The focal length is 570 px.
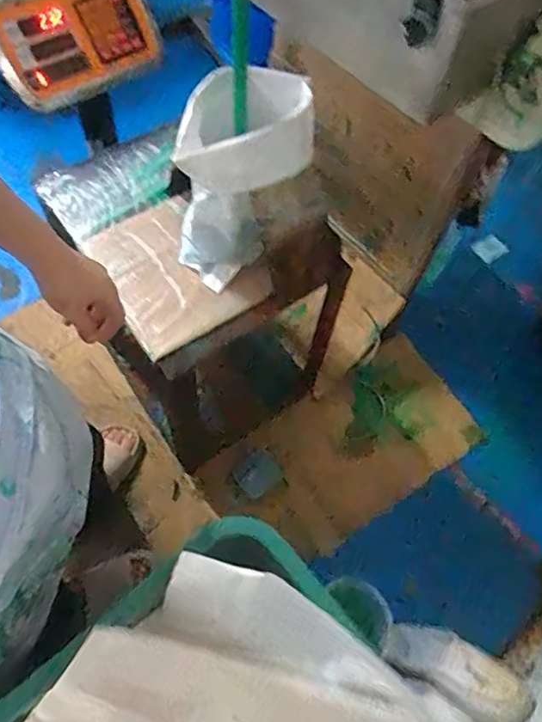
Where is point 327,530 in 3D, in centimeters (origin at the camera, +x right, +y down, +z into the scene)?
(11.6, 34.9, 122.7)

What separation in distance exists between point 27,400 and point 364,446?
2.870ft

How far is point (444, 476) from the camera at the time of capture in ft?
4.10

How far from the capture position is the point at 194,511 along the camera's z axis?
1153 millimetres

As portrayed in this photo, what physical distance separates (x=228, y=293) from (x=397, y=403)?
62.3 cm

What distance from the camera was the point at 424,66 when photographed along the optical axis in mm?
573

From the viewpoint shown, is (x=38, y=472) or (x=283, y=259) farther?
(x=283, y=259)

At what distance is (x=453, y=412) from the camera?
4.241 feet

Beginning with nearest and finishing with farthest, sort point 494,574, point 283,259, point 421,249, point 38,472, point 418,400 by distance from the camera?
point 38,472
point 283,259
point 421,249
point 494,574
point 418,400

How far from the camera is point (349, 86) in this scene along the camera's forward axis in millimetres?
884

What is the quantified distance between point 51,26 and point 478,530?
118.1cm

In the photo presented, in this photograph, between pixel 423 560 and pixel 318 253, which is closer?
pixel 318 253

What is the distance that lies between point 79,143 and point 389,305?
0.67 meters

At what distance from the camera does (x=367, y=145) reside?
957 mm

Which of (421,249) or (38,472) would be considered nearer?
(38,472)

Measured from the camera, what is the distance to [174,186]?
2.791 feet

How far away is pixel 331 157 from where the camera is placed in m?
1.04

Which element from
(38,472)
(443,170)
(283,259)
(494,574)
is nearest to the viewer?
(38,472)

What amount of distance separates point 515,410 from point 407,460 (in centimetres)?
31.3

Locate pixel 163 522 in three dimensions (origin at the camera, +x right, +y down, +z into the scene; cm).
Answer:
(-20.8, 30.9, 113.6)

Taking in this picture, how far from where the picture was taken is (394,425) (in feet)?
4.19

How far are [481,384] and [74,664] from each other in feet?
3.80

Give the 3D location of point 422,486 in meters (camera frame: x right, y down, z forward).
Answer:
(0.322, 0.263, 1.255)
